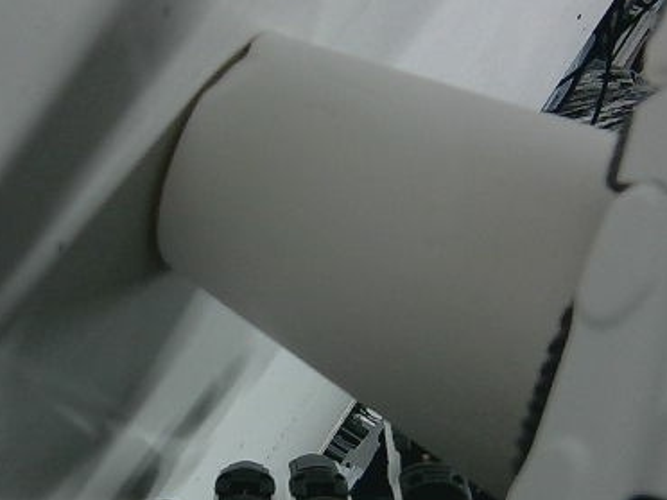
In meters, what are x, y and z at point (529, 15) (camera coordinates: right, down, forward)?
(0.088, -0.105, 0.397)

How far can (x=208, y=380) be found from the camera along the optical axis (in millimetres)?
240

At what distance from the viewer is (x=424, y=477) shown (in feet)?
0.646

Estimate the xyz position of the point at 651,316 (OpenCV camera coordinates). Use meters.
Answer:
(0.029, 0.006, 0.079)

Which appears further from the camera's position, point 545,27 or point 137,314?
point 545,27

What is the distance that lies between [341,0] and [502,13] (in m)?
0.173

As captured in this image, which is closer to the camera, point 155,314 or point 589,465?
point 589,465

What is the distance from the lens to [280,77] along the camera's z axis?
14.5 cm

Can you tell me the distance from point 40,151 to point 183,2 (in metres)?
0.034

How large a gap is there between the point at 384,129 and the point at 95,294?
0.062 meters

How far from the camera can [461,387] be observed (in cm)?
12.2

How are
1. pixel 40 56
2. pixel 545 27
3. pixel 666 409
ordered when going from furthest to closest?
pixel 545 27 > pixel 40 56 > pixel 666 409

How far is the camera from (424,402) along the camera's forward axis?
12.7cm

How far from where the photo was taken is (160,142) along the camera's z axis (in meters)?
0.146

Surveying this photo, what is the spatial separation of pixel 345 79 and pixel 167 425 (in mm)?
125

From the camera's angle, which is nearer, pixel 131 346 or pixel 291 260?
pixel 291 260

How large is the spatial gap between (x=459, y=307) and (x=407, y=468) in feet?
0.307

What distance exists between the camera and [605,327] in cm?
8.1

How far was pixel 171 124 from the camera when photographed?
146 mm

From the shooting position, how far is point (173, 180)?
0.150m

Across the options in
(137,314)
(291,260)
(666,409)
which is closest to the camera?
(666,409)

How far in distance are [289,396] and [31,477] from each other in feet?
0.650

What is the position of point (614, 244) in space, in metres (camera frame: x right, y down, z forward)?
(0.027, 0.000, 0.083)
